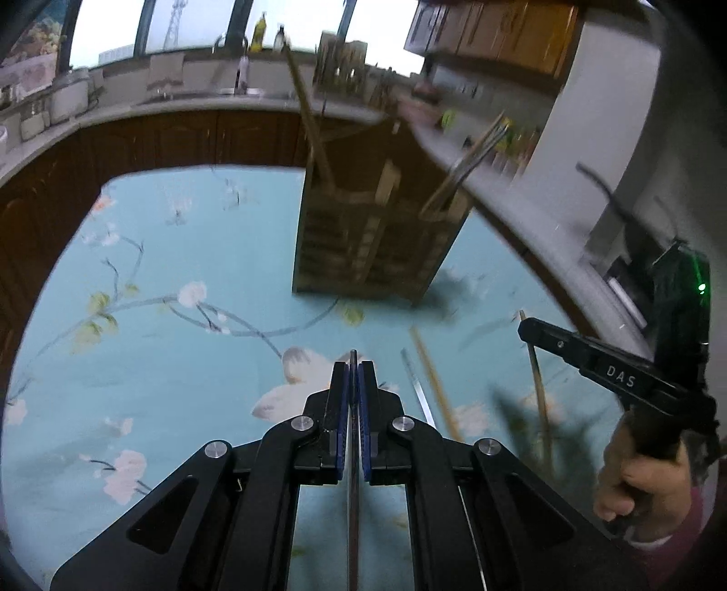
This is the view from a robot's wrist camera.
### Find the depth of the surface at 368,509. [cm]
around 15.6 cm

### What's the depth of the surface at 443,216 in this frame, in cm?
around 23.3 cm

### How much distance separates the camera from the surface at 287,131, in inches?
around 40.4 in

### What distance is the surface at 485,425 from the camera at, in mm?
around 223 mm

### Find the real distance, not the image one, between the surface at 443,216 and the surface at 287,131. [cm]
around 107.9 cm

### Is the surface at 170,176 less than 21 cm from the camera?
no

